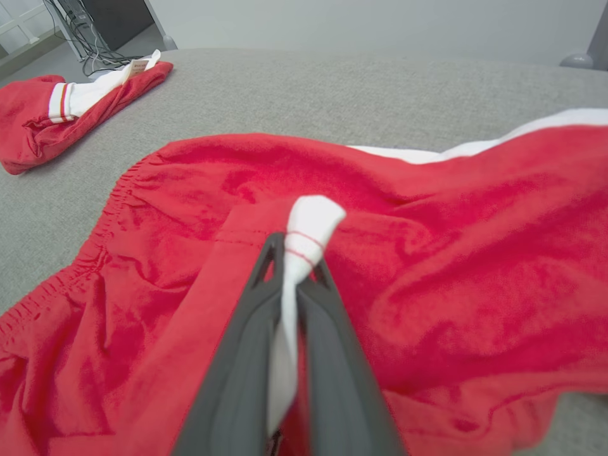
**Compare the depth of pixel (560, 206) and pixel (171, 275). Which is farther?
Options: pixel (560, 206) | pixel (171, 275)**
pixel (171, 275)

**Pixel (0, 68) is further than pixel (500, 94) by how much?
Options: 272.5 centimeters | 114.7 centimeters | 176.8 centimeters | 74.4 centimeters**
176.8 centimeters

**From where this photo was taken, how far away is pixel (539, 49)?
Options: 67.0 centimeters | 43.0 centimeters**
43.0 centimeters

